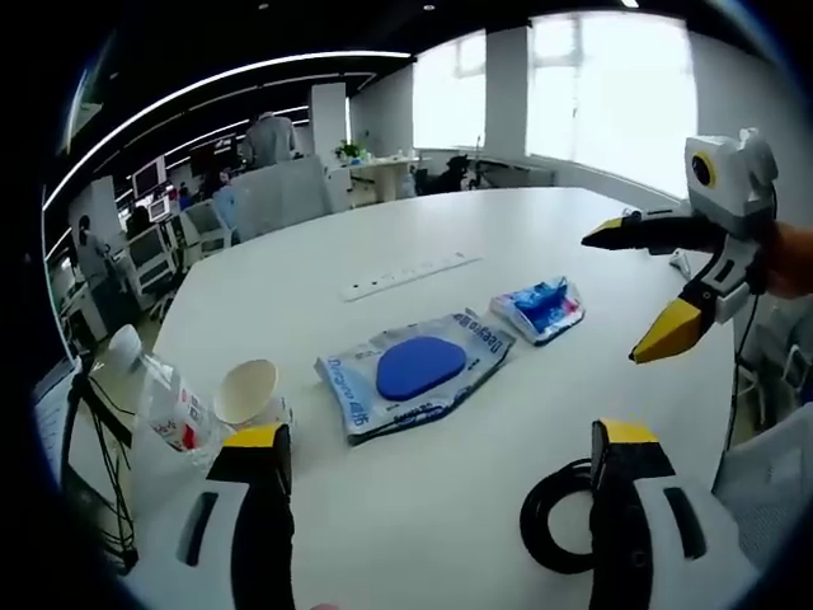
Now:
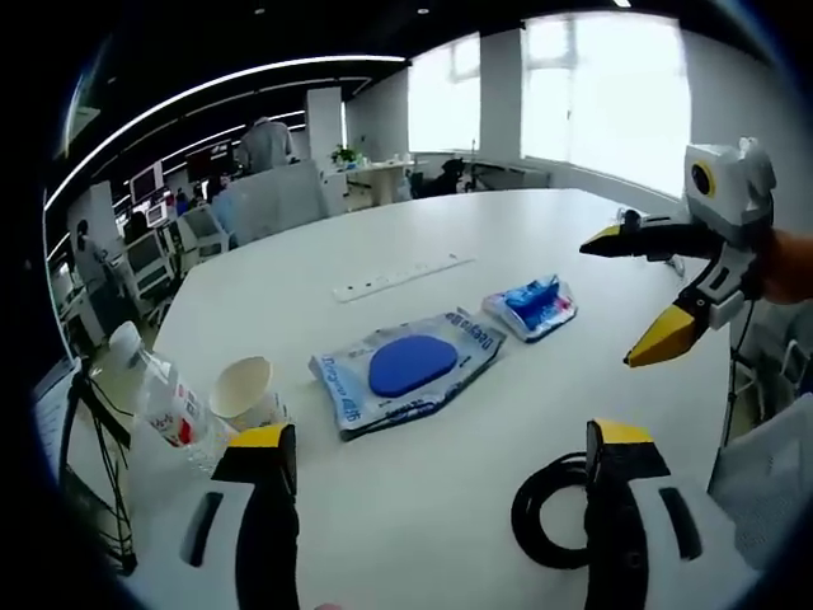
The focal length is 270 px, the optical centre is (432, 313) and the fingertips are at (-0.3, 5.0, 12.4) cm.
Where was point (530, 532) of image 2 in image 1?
[538, 536]
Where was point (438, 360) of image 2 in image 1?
[447, 362]
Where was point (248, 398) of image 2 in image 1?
[254, 403]
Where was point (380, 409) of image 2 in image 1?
[388, 413]
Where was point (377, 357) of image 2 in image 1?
[385, 359]
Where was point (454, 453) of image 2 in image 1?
[462, 457]
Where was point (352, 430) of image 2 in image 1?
[360, 434]
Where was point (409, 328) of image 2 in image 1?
[416, 329]
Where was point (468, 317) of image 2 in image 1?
[476, 318]
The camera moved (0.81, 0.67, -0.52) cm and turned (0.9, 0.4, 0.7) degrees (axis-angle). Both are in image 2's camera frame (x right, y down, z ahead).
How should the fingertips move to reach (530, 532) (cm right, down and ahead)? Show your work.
Match in image 1: (538, 536)
Lens distortion: too large to triangulate
Depth ≈ 15.3 cm
Right of the camera ≈ 8.0 cm
Down from the camera ≈ 17.7 cm
Offset = (right, down, depth) − fingertips = (8.0, 17.7, 15.3) − (-0.3, 5.0, 12.4) = (8.3, 12.7, 2.9) cm
Between the fingers? no
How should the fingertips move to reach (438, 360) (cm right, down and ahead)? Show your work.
Match in image 1: (447, 362)
Lens distortion: small
Corrected for the turn = (447, 362) rotated by (-0.9, -0.4, -0.7) degrees = (446, 366)
Shift in x = 446 − 438 = 8 px, too small to triangulate
Depth ≈ 31.1 cm
Right of the camera = (x − centre x) × depth ÷ focal length = (438 − 432) × 31.1 ÷ 270 = 0.7 cm
Down from the camera = (y − centre y) × depth ÷ focal length = (360 − 313) × 31.1 ÷ 270 = 5.4 cm
Offset = (right, down, depth) − fingertips = (0.7, 5.4, 31.1) − (-0.3, 5.0, 12.4) = (1.0, 0.4, 18.7) cm
Between the fingers? no
